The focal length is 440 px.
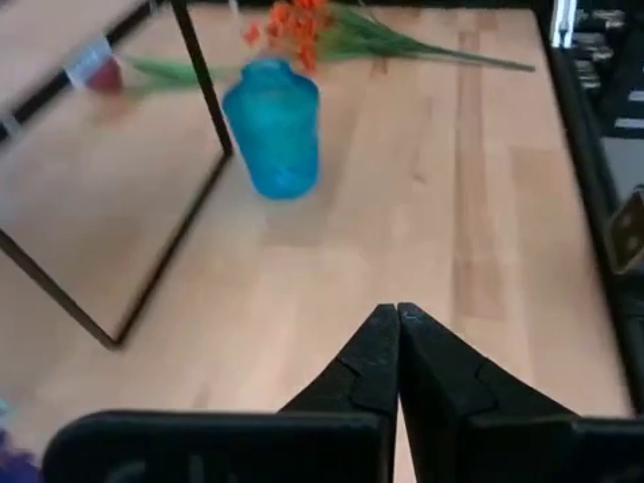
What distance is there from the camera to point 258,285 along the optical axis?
30.6cm

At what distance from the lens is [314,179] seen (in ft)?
1.198

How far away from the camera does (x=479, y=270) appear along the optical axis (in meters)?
0.298

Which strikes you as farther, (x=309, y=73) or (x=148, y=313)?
(x=309, y=73)

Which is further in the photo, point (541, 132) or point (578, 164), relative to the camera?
point (541, 132)

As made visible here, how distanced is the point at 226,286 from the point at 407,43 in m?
0.367

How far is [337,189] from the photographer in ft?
1.193

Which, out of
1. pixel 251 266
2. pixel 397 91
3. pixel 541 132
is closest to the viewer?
pixel 251 266

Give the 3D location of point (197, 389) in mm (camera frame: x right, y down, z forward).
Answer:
(-73, 88, 259)

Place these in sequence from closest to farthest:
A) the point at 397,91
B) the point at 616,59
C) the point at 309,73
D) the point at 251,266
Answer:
the point at 251,266 < the point at 397,91 < the point at 309,73 < the point at 616,59

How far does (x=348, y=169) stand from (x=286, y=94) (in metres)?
0.096

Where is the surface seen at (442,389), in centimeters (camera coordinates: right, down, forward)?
(1.8, 2.2, 6.2)

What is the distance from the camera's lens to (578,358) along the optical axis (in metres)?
0.250

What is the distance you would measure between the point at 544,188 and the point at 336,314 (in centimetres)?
20.3

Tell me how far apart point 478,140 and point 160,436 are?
40.4cm

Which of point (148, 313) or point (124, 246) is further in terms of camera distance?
point (124, 246)

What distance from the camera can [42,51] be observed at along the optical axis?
0.229 m

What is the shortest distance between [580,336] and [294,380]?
0.177 m

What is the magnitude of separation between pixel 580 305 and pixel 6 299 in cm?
39.6

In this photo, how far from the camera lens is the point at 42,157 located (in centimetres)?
43.1

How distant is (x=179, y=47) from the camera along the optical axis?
568 millimetres

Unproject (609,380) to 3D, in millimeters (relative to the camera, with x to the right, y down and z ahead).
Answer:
(166, 80, 240)

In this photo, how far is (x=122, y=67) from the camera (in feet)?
1.780
